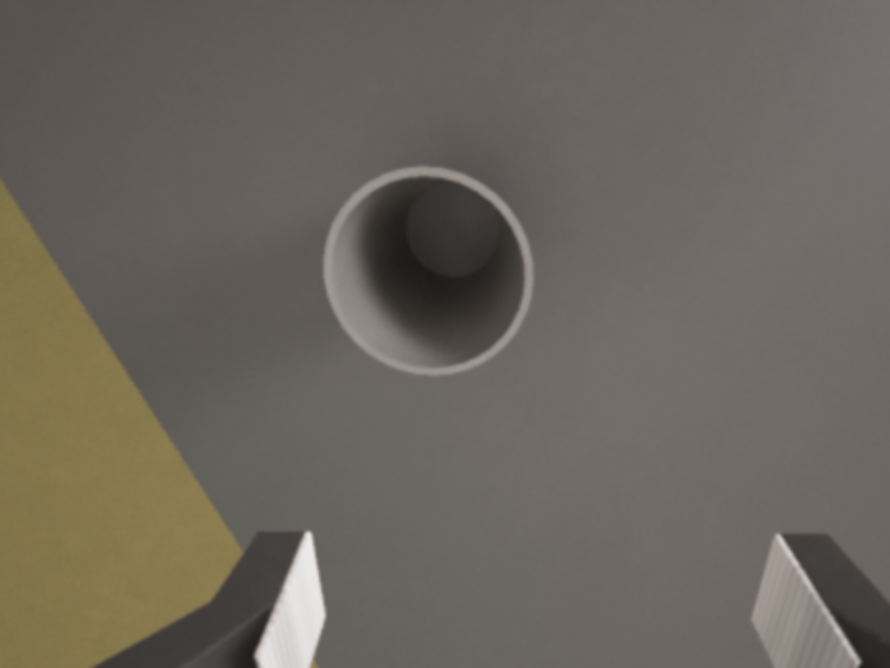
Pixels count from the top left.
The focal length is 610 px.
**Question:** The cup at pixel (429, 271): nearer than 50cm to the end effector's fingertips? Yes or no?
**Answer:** Yes

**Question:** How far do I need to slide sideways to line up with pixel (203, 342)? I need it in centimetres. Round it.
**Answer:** About 18cm left.

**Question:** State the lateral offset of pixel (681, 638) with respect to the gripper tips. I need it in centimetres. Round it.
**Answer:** 13cm right, roughly.

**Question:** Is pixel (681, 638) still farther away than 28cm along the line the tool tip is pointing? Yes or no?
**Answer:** No

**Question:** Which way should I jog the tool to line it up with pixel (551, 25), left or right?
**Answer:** Easy: right.

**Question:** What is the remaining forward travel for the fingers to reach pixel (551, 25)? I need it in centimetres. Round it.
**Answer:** 23cm in the pointing direction.

